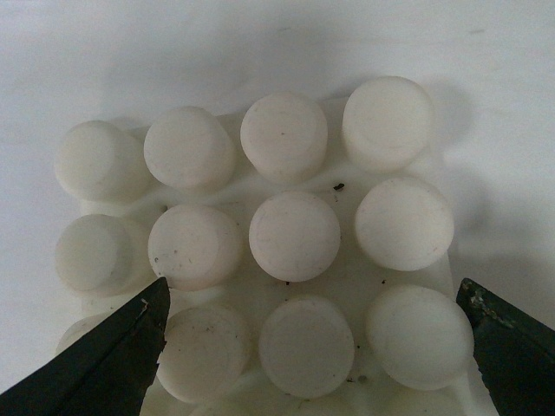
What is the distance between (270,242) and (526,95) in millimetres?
98

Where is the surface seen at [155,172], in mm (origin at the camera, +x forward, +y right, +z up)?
(103, -37, 12)

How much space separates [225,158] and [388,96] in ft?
0.164

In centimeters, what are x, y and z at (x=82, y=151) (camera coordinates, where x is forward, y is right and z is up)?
(10.8, -6.1, 1.9)

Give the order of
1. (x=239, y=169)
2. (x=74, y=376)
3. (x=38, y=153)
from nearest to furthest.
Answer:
(x=74, y=376) < (x=239, y=169) < (x=38, y=153)

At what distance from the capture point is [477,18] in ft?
0.387

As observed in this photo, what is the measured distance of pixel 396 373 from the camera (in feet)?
0.279

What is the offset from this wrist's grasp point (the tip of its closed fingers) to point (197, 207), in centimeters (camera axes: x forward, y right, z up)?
(0.0, -3.1, 2.4)

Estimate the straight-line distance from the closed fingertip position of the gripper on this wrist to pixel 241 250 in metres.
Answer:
0.022

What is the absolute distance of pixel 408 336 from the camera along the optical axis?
3.35 inches

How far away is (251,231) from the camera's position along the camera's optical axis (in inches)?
3.75

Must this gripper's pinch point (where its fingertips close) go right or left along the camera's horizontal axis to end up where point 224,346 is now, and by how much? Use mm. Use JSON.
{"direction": "left", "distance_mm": 22}

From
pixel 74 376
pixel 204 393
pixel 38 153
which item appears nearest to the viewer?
pixel 74 376

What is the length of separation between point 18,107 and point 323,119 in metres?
0.132

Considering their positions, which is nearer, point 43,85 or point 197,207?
point 197,207

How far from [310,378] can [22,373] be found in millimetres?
115

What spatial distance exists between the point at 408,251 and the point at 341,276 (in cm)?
2.4

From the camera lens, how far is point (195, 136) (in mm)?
102

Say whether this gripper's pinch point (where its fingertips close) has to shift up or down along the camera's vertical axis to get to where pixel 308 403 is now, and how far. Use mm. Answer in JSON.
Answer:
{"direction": "down", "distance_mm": 30}

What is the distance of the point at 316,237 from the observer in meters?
0.092

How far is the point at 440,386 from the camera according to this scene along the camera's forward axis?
83 millimetres

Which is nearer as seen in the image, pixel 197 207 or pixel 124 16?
pixel 197 207

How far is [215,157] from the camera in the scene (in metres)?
0.102

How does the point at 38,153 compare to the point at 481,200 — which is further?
the point at 38,153

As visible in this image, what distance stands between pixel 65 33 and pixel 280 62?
9.4 centimetres

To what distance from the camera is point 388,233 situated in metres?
0.090

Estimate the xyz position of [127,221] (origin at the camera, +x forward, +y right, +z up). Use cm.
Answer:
(10.9, -4.8, -0.3)
